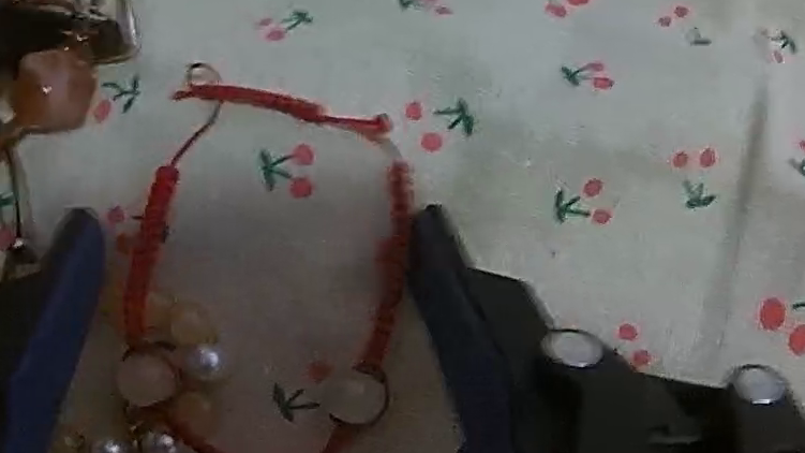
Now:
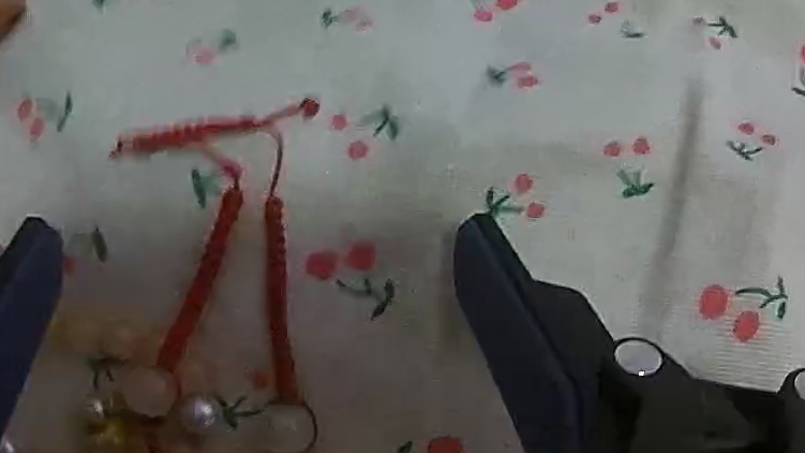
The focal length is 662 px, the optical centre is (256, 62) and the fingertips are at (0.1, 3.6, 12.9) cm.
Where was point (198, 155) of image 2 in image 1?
[266, 136]
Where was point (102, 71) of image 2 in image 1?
[166, 44]
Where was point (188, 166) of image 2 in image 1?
[255, 148]
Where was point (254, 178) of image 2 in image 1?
[325, 165]
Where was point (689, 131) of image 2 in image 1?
[753, 144]
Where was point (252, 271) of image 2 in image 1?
[318, 259]
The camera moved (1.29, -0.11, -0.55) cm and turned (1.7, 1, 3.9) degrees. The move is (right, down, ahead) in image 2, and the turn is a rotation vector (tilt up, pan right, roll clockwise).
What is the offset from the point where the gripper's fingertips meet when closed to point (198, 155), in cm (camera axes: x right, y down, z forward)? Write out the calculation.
Match in image 1: (266, 136)
Lens distortion: small
Without the rotation = (266, 136) rotated by (-1.7, -1, -3.9) degrees = (260, 155)
Parallax in x = 260 - 198 = 62 px
Pixels from centre = 260 - 256 = 4 px
Depth = (focal length * move right - pixels from centre * move ahead) / parallax = (662 * 1.29 - 4 * (-0.55)) / 62 = (853.98 - (-2.2)) / 62 = 856.18 / 62 = 13.8 cm
Right of the camera = (x - centre x) * depth / focal length = (198 - 256) * 13.8 / 662 = -1.2 cm
Down from the camera = (y - centre y) * depth / focal length = (155 - 62) * 13.8 / 662 = 1.9 cm
From the fingertips = (right, down, depth) - fingertips = (-1.2, 1.9, 13.8) - (0.1, 3.6, 12.9) = (-1.3, -1.7, 0.9) cm
Between the fingers? maybe
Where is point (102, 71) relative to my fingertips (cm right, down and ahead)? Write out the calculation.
Match in image 1: (166, 44)
Lens distortion: small
Without the rotation = (166, 44) rotated by (-1.7, -1, -3.9) degrees = (154, 70)
Parallax in x = 154 - 102 = 52 px
Pixels from centre = 154 - 256 = -102 px
Depth = (focal length * move right - pixels from centre * move ahead) / parallax = (662 * 1.29 - (-102) * (-0.55)) / 52 = (853.98 - 56.1) / 52 = 797.88 / 52 = 15.3 cm
Right of the camera = (x - centre x) * depth / focal length = (102 - 256) * 15.3 / 662 = -3.6 cm
Down from the camera = (y - centre y) * depth / focal length = (71 - 62) * 15.3 / 662 = 0.2 cm
From the fingertips = (right, down, depth) - fingertips = (-3.6, 0.2, 15.3) - (0.1, 3.6, 12.9) = (-3.7, -3.4, 2.4) cm
Between the fingers? no
